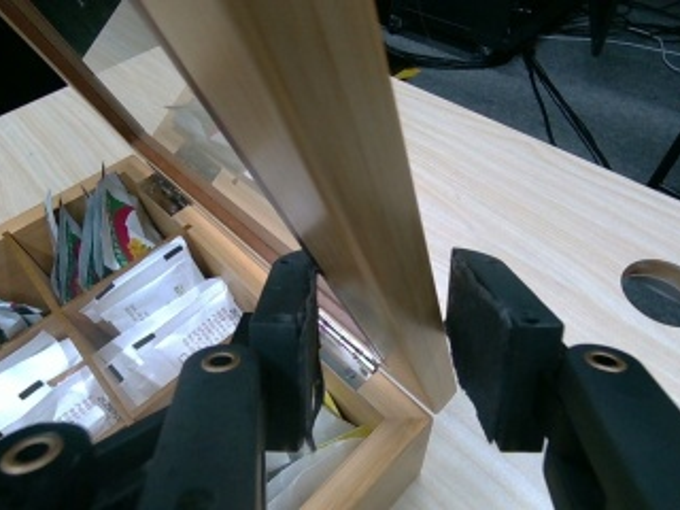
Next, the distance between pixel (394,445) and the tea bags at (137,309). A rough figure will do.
Just about 14 centimetres.
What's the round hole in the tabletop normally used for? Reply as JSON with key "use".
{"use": "passing cables through the desk"}
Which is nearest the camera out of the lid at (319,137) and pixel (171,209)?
The lid at (319,137) sits closer.
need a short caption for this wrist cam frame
Gripper at the open lid of a wooden sachet box
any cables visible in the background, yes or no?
Yes, black ones near the floor
